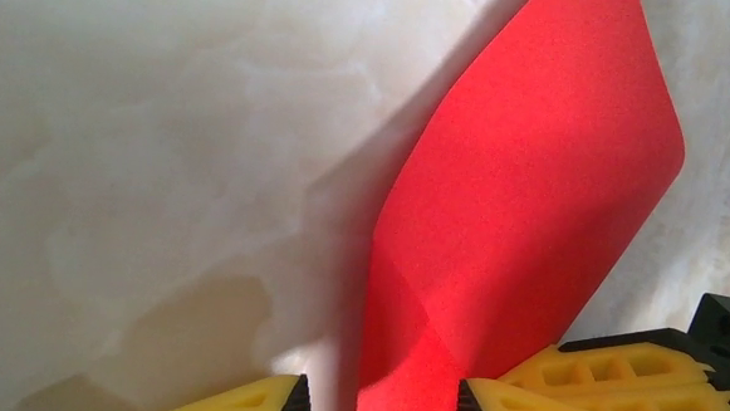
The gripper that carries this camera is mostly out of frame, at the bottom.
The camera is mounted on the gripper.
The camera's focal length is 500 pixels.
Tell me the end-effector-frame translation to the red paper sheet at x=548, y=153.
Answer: right: 4.5 cm, up: 2.9 cm, forward: 6.0 cm
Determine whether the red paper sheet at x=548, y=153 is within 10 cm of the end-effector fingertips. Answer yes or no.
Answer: yes
